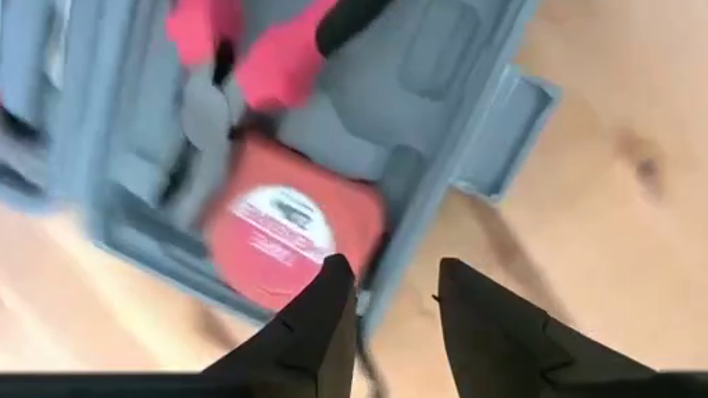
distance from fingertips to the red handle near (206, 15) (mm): 106
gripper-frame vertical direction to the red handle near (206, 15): up
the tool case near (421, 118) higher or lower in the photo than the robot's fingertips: higher
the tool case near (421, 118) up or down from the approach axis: up
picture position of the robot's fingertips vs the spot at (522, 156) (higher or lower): lower
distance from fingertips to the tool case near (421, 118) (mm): 66
